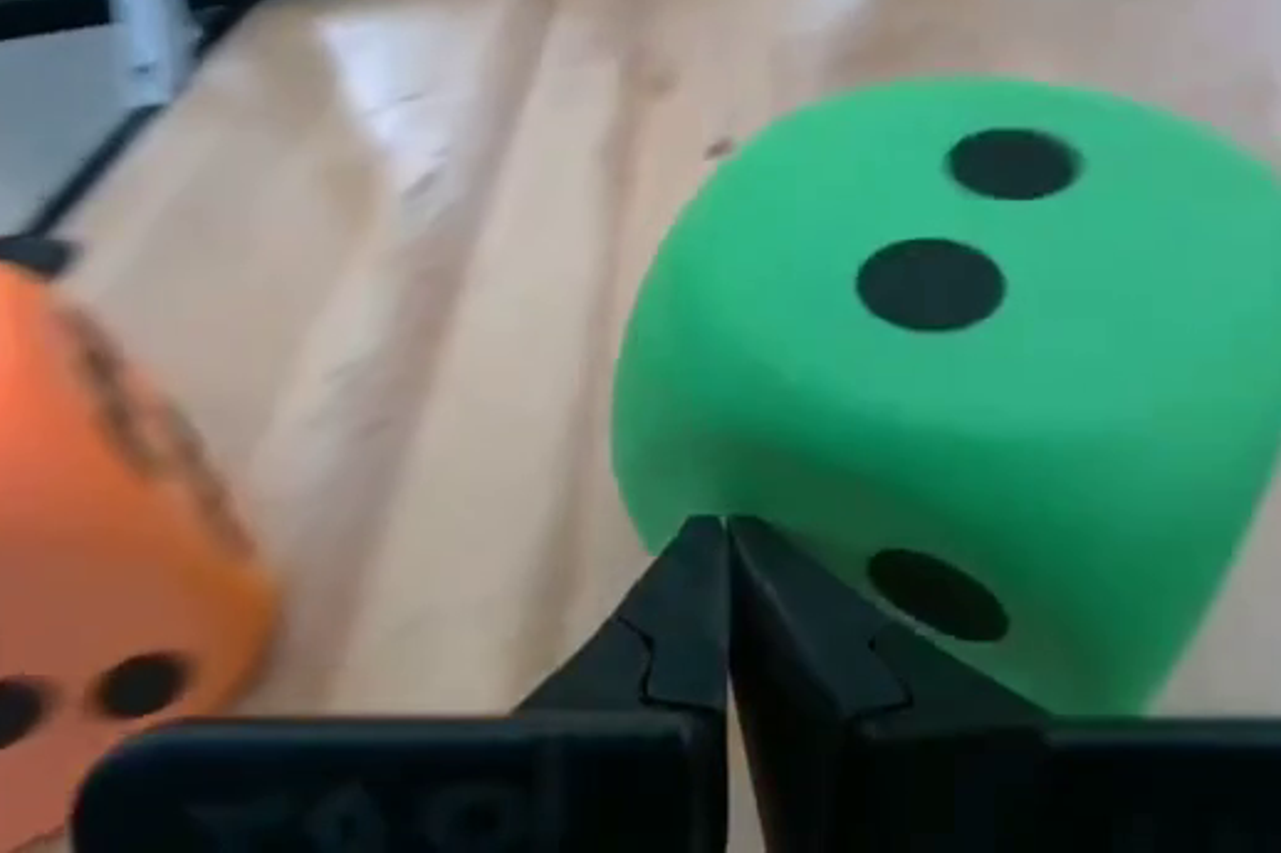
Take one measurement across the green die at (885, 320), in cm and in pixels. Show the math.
Real size ≈ 7.6 cm
Edges: (671, 235), (1270, 475)
Apparent size = sqrt((1270 - 671)^2 + (475 - 235)^2) = 645 px
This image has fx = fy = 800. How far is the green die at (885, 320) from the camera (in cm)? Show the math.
Depth = focal length * real size / apparent size = 800 * 7.6 / 645 = 9.4 cm
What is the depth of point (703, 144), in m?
0.27
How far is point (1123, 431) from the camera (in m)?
0.08
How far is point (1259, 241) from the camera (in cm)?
9.1
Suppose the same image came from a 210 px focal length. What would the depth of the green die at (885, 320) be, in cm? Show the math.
Depth = focal length * real size / apparent size = 210 * 7.6 / 645 = 2.5 cm
